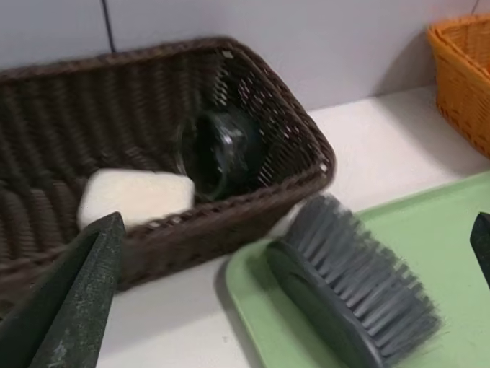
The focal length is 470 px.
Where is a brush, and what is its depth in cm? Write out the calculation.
Position in the image: (355, 290)
Edge pixels: (347, 366), (434, 314)
Apparent size = √((434 - 347)² + (366 - 314)²) = 101 px
True size ≈ 7.3 cm
Depth = focal length · true size / apparent size = 470 · 7.3 / 101 = 34.0 cm
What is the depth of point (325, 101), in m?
0.54
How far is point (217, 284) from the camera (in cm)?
37.8
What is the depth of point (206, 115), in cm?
37.3
